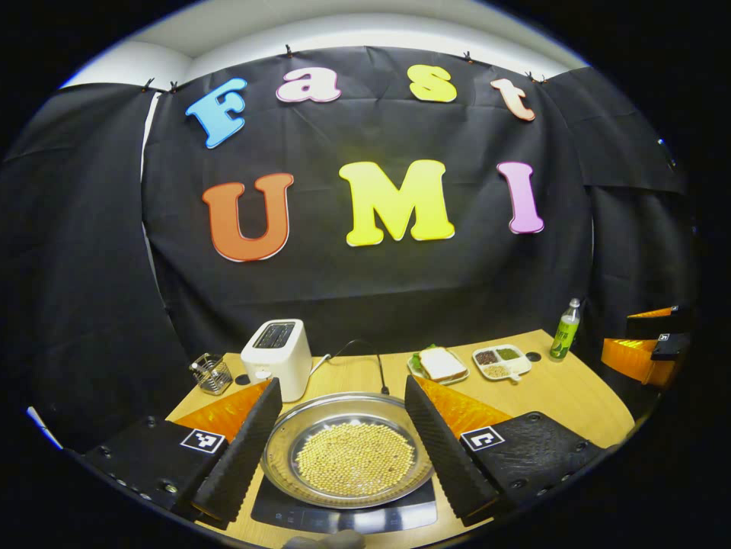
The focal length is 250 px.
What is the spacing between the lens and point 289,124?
2.047ft

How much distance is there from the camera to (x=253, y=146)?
0.627 meters

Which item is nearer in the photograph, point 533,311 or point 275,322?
point 275,322

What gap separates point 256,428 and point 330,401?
11.87 inches

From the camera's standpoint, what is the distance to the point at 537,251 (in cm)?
71.4

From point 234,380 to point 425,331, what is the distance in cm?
60.4

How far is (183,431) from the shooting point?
0.179 ft

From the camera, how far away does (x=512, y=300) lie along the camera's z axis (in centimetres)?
76.3

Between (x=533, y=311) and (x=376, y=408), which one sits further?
(x=533, y=311)

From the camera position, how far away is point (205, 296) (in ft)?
2.260

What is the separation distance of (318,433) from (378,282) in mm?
500

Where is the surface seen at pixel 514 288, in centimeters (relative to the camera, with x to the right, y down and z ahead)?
(53.5, 5.4, 75.4)

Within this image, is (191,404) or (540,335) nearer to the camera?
(191,404)

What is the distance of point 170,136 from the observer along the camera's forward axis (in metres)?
0.556

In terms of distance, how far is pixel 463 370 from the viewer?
51.0 cm

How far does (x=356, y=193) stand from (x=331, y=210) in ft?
0.316

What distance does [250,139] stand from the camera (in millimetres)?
621

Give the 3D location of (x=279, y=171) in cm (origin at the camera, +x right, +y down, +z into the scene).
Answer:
(-25.7, -36.1, 65.5)

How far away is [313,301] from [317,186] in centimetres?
39.5

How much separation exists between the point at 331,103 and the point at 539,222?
2.804ft

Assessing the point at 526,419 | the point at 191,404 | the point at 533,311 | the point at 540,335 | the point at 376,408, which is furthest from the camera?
the point at 533,311

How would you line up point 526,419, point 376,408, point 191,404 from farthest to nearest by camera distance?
point 191,404, point 376,408, point 526,419

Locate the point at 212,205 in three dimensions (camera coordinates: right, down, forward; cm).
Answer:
(-48.8, -25.6, 64.1)
